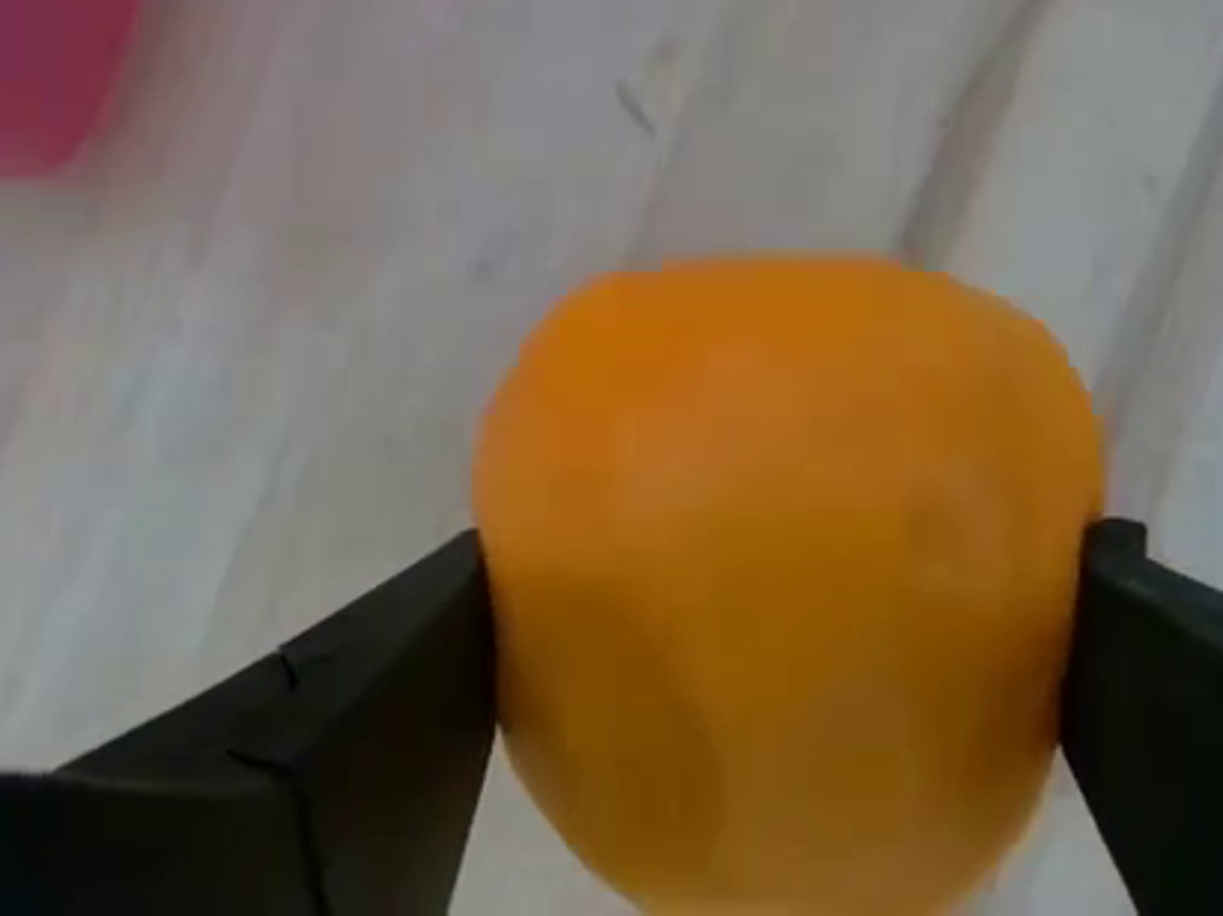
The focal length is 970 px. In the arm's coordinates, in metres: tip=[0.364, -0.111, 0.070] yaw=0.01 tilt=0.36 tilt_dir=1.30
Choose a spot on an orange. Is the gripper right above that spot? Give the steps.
Orange: at (791, 559)
Going straight down, the gripper lands at: (759, 558)
Offset right in the picture ~ -0.002 m
Offset up in the picture ~ 0.004 m
Picture right, in the arm's axes = (cos(yaw), sin(yaw)) = (cos(0.01), sin(0.01)) = (1.000, 0.010)
Picture up, in the arm's axes = (-sin(yaw), cos(yaw)) = (-0.010, 1.000)
Move = offset right * picture right + offset up * picture up = -0.002 * (1.000, 0.010) + 0.004 * (-0.010, 1.000) = (-0.002, 0.004) m
New position = tip + move = (0.364, -0.111) + (-0.002, 0.004) = (0.362, -0.107) m
Distance to move = sqrt((-0.002)**2 + 0.004**2) = 0.004 m
Lined up (within 0.02 m)? 0.004 < 0.02, so yes
